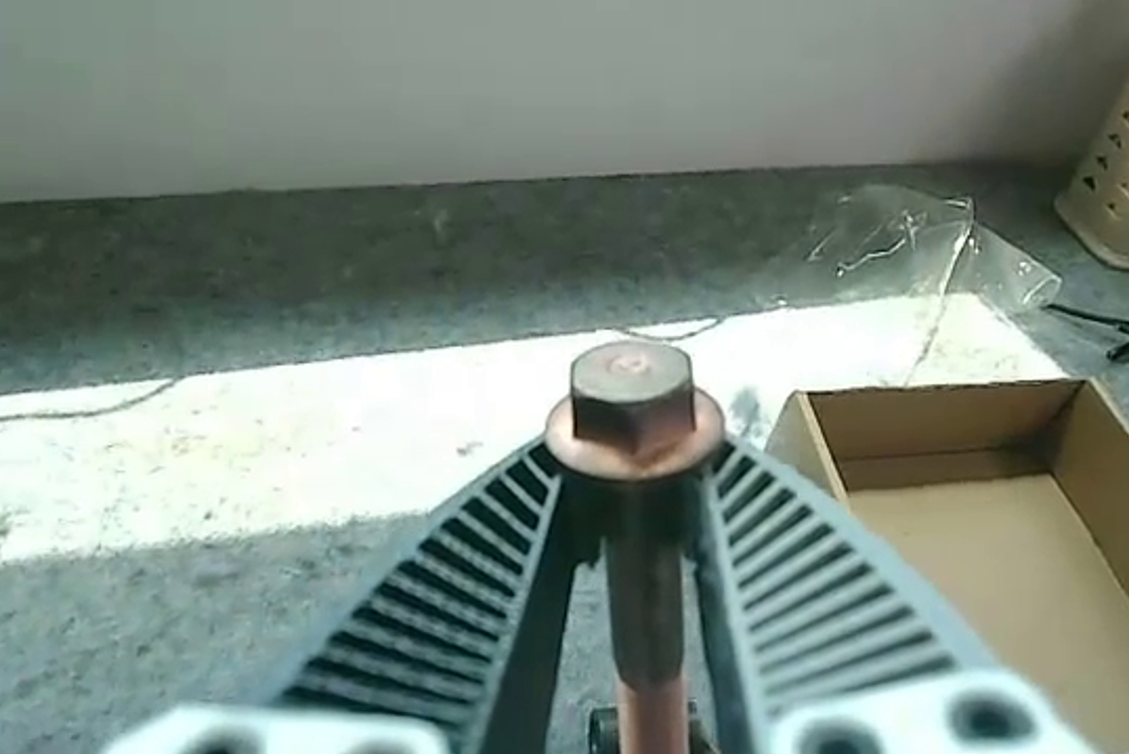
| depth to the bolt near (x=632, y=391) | 11.0 centimeters |
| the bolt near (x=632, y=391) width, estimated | 1.4 centimeters |
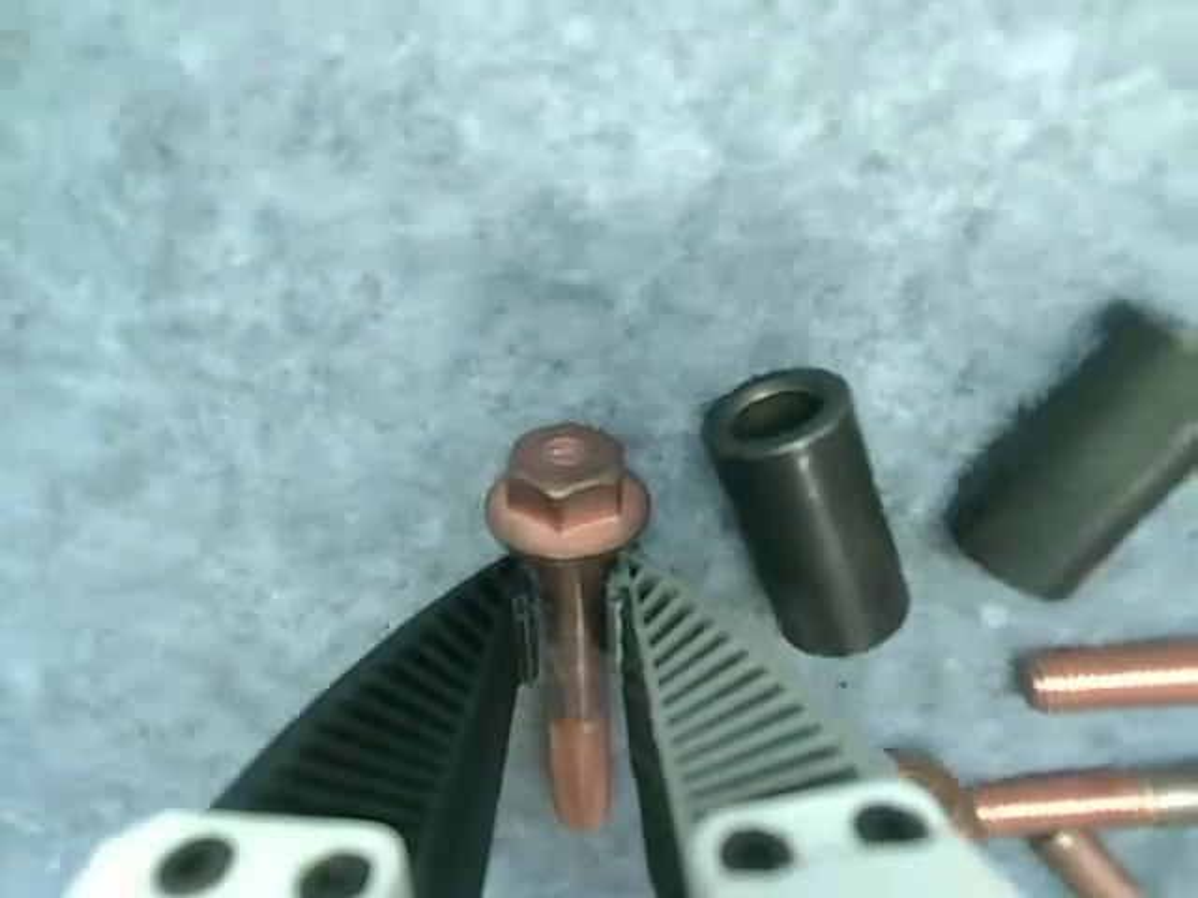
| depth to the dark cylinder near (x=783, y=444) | 9.0 centimeters |
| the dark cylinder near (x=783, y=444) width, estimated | 1.6 centimeters |
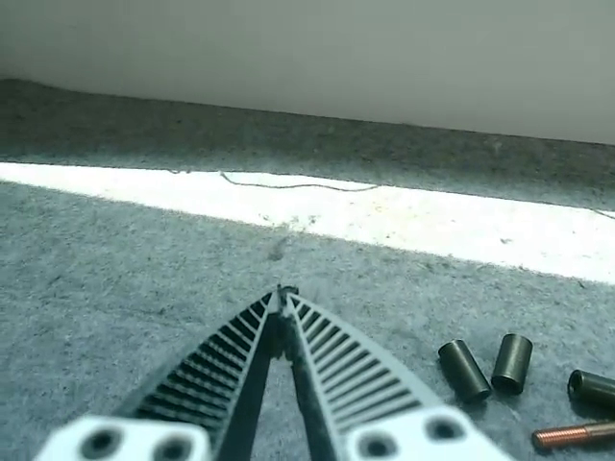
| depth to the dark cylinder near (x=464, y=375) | 25.5 centimeters |
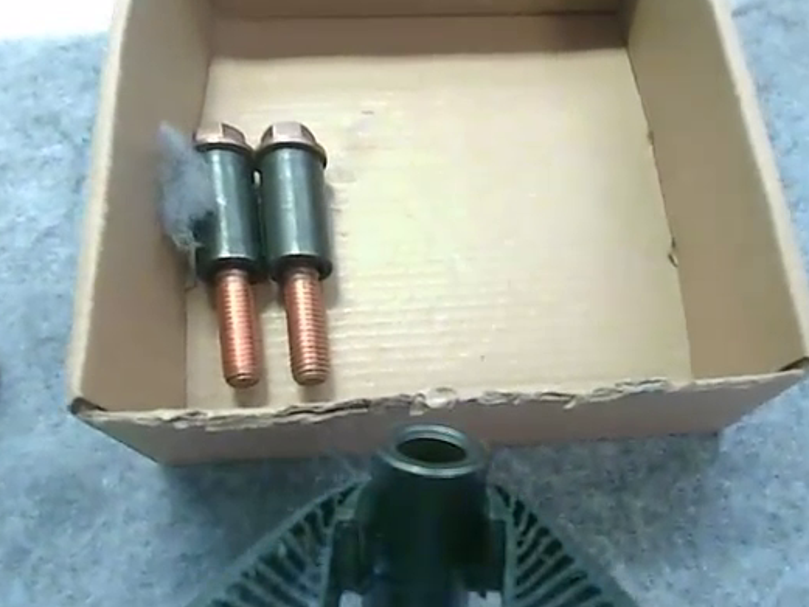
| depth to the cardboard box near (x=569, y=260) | 20.4 centimeters |
